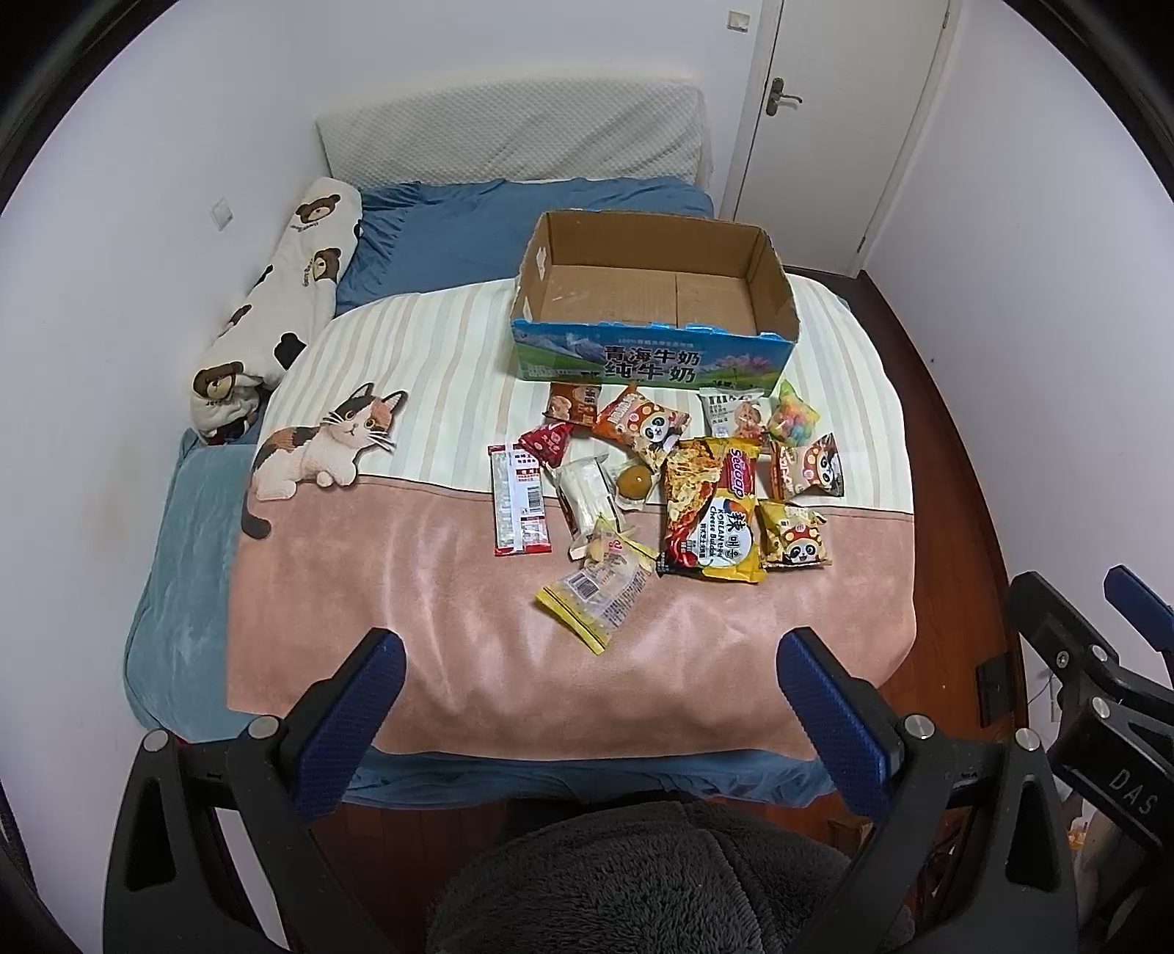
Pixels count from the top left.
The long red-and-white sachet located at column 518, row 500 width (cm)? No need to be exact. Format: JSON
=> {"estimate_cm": 5}
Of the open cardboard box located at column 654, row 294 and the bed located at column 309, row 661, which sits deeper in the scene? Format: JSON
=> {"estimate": "open cardboard box"}
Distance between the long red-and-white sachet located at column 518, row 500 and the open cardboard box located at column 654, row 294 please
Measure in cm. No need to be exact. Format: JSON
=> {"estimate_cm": 32}
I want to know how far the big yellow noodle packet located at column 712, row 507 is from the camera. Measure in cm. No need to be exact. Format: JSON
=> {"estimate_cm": 42}
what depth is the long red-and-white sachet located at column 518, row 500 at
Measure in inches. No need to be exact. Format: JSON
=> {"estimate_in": 17}
